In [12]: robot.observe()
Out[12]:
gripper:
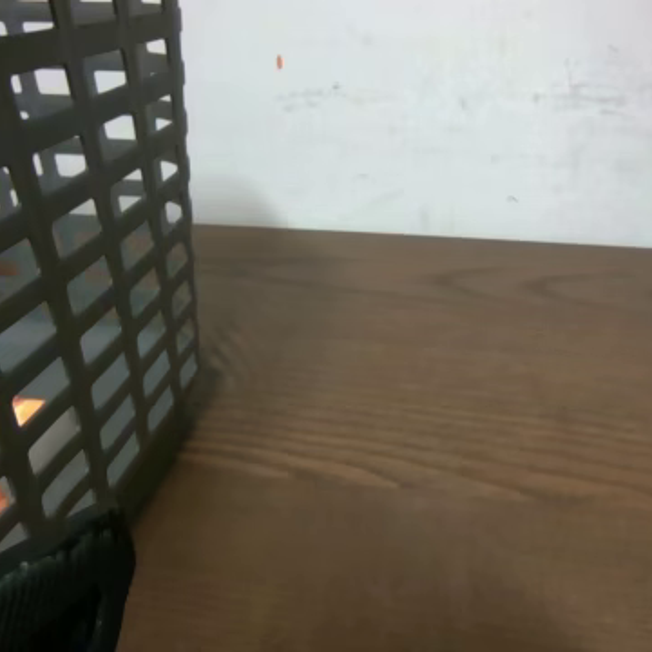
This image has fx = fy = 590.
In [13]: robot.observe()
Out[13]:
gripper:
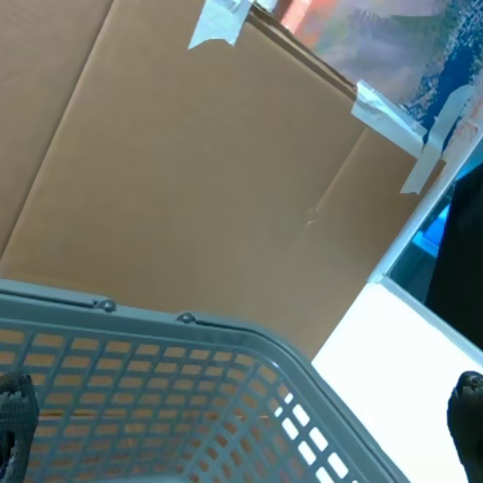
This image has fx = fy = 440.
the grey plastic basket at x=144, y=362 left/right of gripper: Left
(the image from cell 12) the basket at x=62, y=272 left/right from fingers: 0.12 meters to the left
